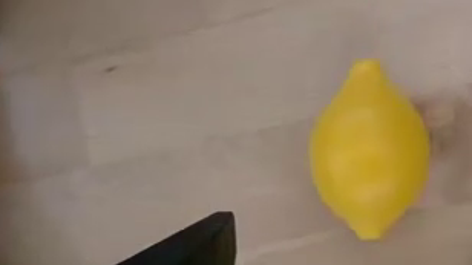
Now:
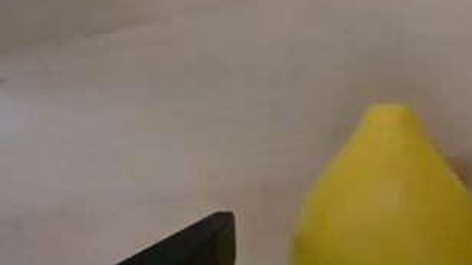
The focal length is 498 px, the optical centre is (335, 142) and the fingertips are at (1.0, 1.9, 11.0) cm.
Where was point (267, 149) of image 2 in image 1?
[292, 100]
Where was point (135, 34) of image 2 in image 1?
[208, 32]
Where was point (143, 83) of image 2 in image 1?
[213, 64]
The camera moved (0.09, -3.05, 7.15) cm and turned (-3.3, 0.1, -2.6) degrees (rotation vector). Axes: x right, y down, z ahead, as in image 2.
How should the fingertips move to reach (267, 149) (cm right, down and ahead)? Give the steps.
Match in image 1: (292, 100)
Lens distortion: small
Corrected for the turn = (292, 100) rotated by (3.3, -0.1, 2.6) degrees = (293, 69)
Shift in y = 69 - 149 = -80 px
Pixels from centre = 69 - 142 = -73 px
Depth = (focal length · move down - pixels from centre · move ahead) / shift = (498 · (-3.05) - (-73) · 7.15) / (-80) = (-1518.9 - (-521.95)) / (-80) = -996.95 / (-80) = 12.5 cm
Right of the camera = (x - centre x) · depth / focal length = (267 - 335) · 12.5 / 498 = -1.7 cm
Down from the camera = (y - centre y) · depth / focal length = (149 - 142) · 12.5 / 498 = 0.2 cm
Offset = (right, down, depth) - fingertips = (-1.7, 0.2, 12.5) - (1.0, 1.9, 11.0) = (-2.7, -1.7, 1.5) cm
Between the fingers? no
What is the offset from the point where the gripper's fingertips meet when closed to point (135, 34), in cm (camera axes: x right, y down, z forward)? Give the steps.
Match in image 1: (208, 32)
Lens distortion: small
Corrected for the turn = (208, 32) rotated by (3.3, -0.1, 2.6) degrees = (211, -4)
Shift in x = 211 - 135 = 76 px
Pixels from centre = 211 - 335 = -124 px
Depth = (focal length · move right - pixels from centre · move ahead) / shift = (498 · 0.09 - (-124) · 7.15) / 76 = (44.82 - (-886.6)) / 76 = 931.42 / 76 = 12.3 cm
Right of the camera = (x - centre x) · depth / focal length = (135 - 335) · 12.3 / 498 = -4.9 cm
Down from the camera = (y - centre y) · depth / focal length = (34 - 142) · 12.3 / 498 = -2.7 cm
Offset = (right, down, depth) - fingertips = (-4.9, -2.7, 12.3) - (1.0, 1.9, 11.0) = (-5.9, -4.6, 1.3) cm
Between the fingers? no
